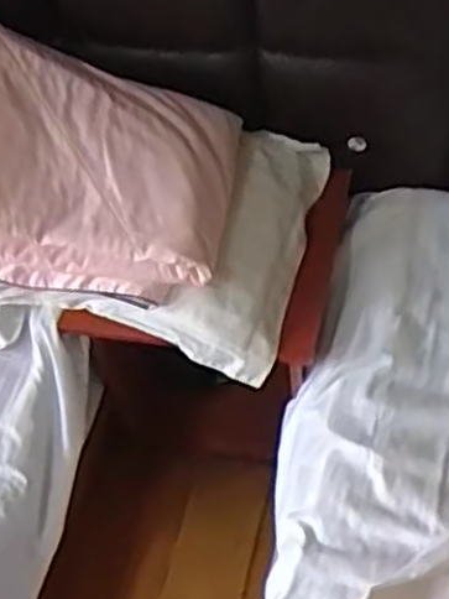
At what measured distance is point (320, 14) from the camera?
1226mm

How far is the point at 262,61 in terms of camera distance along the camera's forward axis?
1318 mm

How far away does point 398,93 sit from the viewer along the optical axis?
51.74 inches

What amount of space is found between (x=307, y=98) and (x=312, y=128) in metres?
0.056

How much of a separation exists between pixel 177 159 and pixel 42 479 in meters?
0.531

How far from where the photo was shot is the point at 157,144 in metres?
1.254

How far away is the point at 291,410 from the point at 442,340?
0.830 ft

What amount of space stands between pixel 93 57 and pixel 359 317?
24.95 inches

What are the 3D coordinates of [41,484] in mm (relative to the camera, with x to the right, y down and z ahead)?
(-281, 285, 1234)

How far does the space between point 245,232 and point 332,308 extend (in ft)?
0.689

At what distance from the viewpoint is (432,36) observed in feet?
4.049

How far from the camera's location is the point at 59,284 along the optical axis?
124.6 centimetres

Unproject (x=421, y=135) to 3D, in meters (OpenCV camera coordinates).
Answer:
(0.321, -0.265, 1.359)

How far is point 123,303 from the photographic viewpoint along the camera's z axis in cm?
126.5

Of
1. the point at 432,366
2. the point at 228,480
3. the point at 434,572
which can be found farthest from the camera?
the point at 228,480

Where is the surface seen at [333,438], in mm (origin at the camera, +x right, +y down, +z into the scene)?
(158, 203, 1178)

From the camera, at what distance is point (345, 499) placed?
1.115 m

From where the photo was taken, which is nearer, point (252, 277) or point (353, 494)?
point (353, 494)

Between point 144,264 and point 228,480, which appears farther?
point 228,480

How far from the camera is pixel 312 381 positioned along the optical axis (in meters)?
1.261

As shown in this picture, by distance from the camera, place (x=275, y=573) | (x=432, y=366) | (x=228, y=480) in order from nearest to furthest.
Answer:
1. (x=275, y=573)
2. (x=432, y=366)
3. (x=228, y=480)

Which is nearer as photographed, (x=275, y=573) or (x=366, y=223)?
(x=275, y=573)

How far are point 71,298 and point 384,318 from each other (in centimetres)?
50.0
